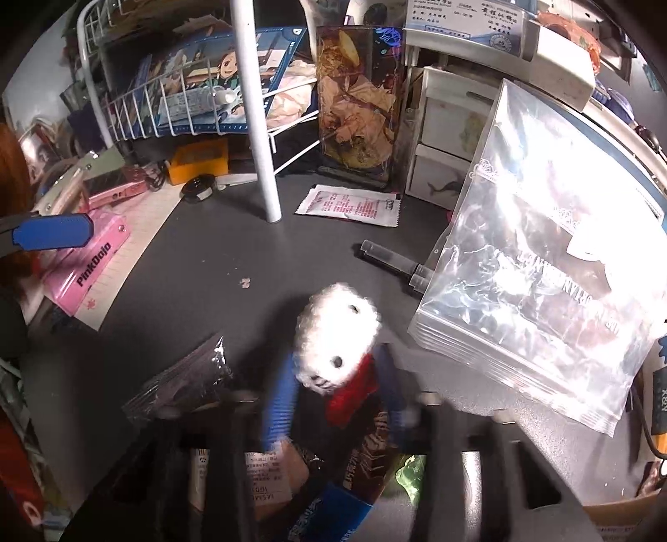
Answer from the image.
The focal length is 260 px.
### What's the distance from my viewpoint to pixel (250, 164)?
26.8 cm

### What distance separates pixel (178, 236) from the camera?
20.3 cm

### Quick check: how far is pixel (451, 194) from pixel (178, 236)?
25.0 cm

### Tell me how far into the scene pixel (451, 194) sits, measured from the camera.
20.1 cm

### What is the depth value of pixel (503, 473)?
4.2 cm

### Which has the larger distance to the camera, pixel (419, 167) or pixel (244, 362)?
Pixel (419, 167)

